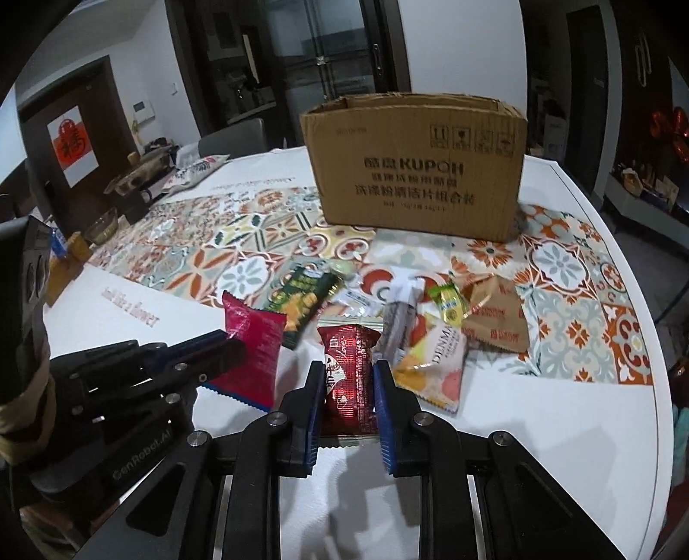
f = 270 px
- Is it the case that the spot at (x=410, y=182) lies farther from the camera than the spot at (x=494, y=294)?
[A] Yes
[B] No
- A
- Is it the case that the spot at (x=366, y=485) lies farther from the camera than the spot at (x=167, y=338)?
[A] No
[B] Yes
- A
- Is it the case that the spot at (x=502, y=270) lies farther from the camera than the spot at (x=235, y=334)?
[A] Yes
[B] No
- A
- What is the depth value of the spot at (x=415, y=314)?
[A] 220 mm
[B] 384 mm
- A
